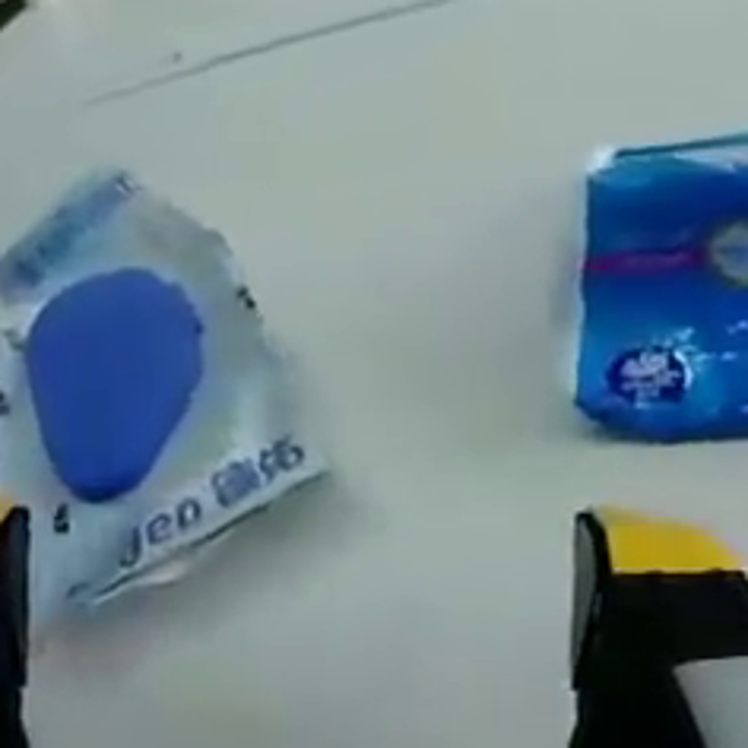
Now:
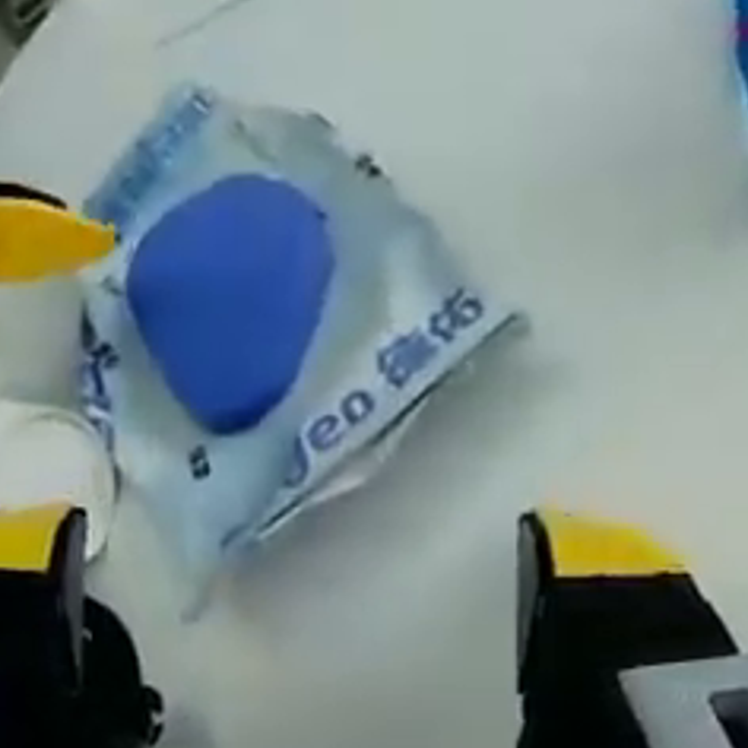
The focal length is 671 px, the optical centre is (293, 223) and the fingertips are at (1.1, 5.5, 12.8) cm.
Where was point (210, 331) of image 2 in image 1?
[87, 407]
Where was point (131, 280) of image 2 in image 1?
[32, 338]
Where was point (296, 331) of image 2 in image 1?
[156, 429]
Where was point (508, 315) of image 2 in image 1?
[319, 471]
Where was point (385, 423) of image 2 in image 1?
[203, 534]
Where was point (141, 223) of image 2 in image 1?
[48, 288]
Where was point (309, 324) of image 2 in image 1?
[167, 427]
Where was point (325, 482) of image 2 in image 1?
[150, 569]
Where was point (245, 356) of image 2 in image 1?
[111, 439]
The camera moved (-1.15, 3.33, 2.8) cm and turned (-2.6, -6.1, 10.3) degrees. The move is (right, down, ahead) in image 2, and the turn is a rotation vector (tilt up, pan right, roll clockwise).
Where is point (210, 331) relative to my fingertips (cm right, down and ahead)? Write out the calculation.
Match in image 1: (87, 407)
Lens distortion: too large to triangulate
Estimated depth ~ 21.3 cm
Right of the camera = (x - centre x) * depth / focal length = (210 - 293) * 21.3 / 671 = -2.6 cm
Down from the camera = (y - centre y) * depth / focal length = (331 - 223) * 21.3 / 671 = 3.4 cm
Offset = (right, down, depth) - fingertips = (-2.6, 3.4, 21.3) - (1.1, 5.5, 12.8) = (-3.7, -2.1, 8.5) cm
If I closed now, would that point be between the fingertips? no
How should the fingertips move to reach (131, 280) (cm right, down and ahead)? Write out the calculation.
Match in image 1: (32, 338)
Lens distortion: too large to triangulate
Estimated depth ~ 26.0 cm
Right of the camera ~ -6.4 cm
Down from the camera ~ 2.3 cm
Offset = (right, down, depth) - fingertips = (-6.4, 2.3, 26.0) - (1.1, 5.5, 12.8) = (-7.5, -3.2, 13.2) cm
If I closed now, would that point be between the fingertips? no
